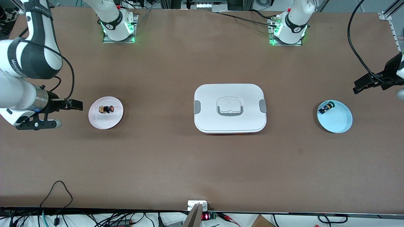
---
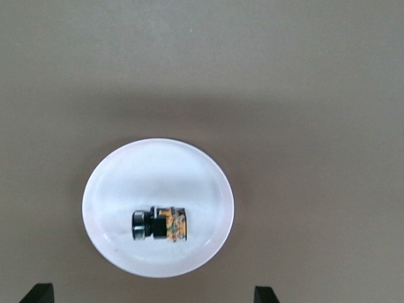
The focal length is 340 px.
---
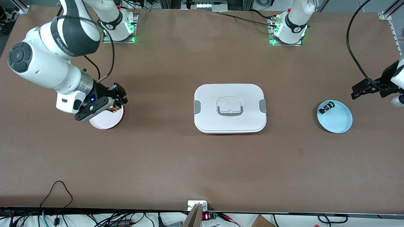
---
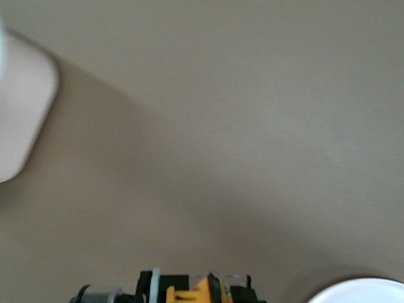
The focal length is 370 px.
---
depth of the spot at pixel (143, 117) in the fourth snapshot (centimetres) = 48
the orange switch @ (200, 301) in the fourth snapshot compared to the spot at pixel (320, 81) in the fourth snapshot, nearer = orange switch @ (200, 301) in the fourth snapshot
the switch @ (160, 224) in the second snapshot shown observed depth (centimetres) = 41
